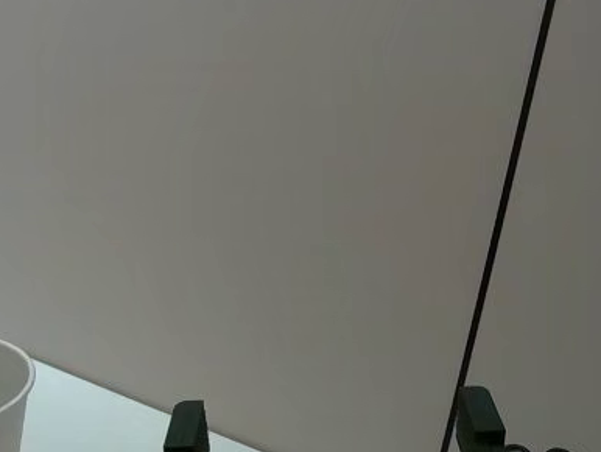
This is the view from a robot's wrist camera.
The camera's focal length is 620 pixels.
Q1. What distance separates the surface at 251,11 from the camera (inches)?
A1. The surface at 251,11 sits about 14.6 in away.

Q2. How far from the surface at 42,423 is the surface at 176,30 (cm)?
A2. Straight line: 30.4 cm.

